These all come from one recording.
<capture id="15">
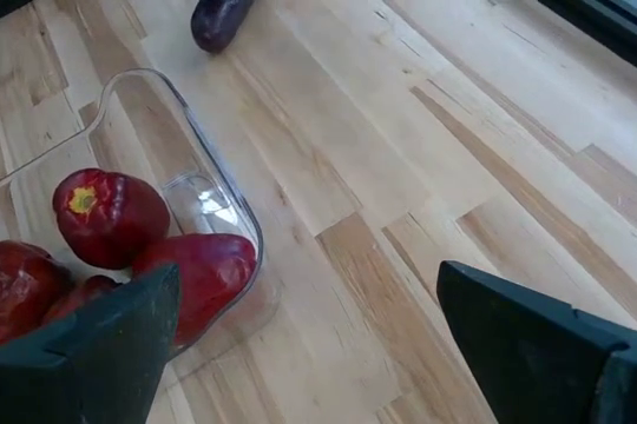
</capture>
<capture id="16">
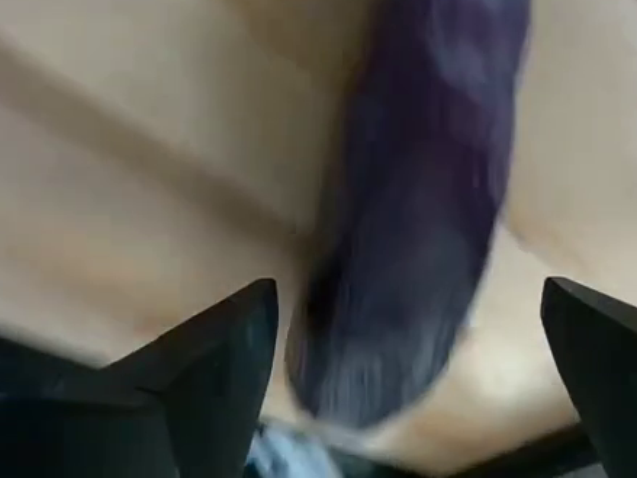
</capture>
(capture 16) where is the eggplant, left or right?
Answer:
right
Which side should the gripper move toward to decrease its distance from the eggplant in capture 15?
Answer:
left
